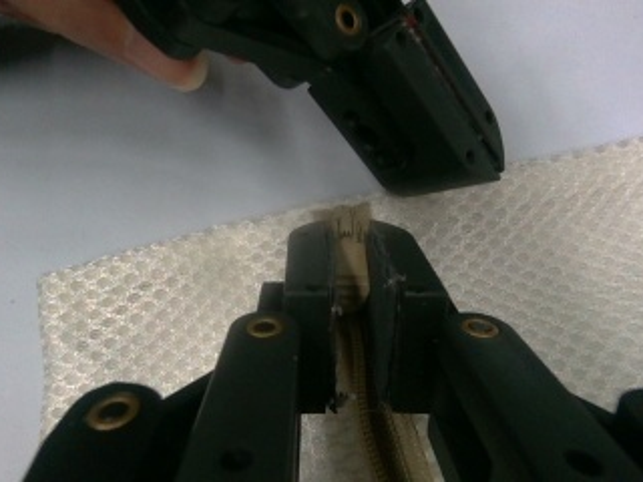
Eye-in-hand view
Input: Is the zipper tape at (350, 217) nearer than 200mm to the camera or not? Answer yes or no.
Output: yes
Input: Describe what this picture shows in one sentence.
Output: A black gripper holds the end of a zipper over a pale textured sheet, with another black gripper part and a person's finger near the top.
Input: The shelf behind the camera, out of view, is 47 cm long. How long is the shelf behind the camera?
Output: 47 cm
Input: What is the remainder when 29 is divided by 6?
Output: The remainder is 5.
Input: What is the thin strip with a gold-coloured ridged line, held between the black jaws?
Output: A zipper
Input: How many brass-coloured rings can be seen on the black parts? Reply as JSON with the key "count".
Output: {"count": 4}
